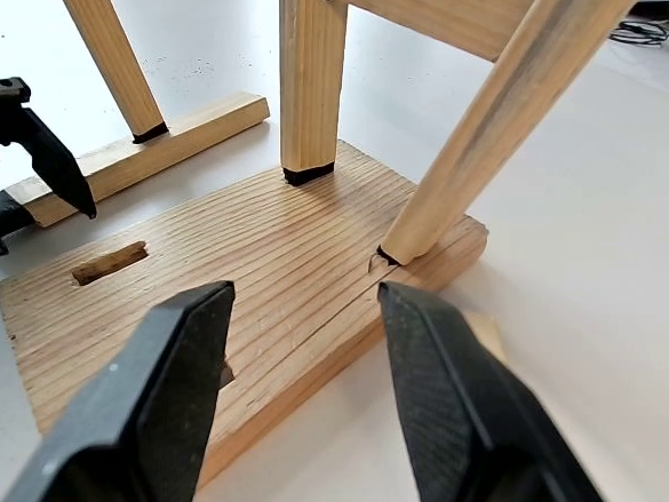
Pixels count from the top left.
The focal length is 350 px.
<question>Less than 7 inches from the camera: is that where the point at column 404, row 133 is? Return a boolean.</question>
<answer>False</answer>
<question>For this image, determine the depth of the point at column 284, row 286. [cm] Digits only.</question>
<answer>16.7</answer>
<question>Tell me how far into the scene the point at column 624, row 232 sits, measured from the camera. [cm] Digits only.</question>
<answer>24.5</answer>
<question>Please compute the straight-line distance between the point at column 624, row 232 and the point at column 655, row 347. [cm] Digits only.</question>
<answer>9.1</answer>
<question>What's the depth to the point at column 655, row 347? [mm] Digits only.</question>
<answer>185</answer>
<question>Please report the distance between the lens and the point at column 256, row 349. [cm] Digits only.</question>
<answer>14.3</answer>
